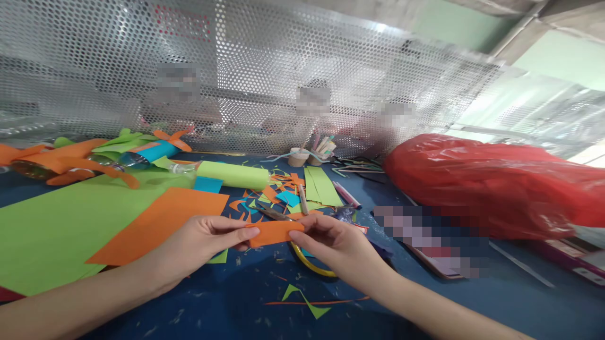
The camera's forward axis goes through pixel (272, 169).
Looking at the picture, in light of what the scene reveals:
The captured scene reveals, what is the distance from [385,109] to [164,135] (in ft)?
6.151

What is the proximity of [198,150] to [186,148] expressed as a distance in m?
0.086

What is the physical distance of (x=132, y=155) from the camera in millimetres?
357

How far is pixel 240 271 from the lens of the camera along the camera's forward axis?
8.04 inches

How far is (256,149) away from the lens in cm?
57.3

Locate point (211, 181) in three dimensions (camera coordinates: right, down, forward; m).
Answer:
(-0.134, 0.036, 0.327)

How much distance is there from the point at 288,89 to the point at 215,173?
2019 millimetres

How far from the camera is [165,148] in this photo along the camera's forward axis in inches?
16.50

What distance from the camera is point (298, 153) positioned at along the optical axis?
484 millimetres

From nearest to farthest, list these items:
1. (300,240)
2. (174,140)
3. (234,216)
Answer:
(300,240)
(234,216)
(174,140)

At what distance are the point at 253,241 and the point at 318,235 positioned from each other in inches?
3.64

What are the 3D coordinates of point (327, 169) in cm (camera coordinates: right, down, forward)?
(20.5, 0.2, 54.7)

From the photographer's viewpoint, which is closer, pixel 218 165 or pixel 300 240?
pixel 300 240

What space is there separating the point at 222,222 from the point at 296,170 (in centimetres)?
36.1

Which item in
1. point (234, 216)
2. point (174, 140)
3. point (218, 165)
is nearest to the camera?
point (234, 216)

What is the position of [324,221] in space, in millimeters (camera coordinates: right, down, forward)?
(65, 87, 184)

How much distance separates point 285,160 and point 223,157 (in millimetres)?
228

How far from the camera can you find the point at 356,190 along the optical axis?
43.7 cm

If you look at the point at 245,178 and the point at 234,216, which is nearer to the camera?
the point at 234,216

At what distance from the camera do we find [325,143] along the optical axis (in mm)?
507

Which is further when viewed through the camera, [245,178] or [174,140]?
[174,140]

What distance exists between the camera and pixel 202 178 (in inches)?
12.75

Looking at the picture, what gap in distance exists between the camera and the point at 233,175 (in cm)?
33.8
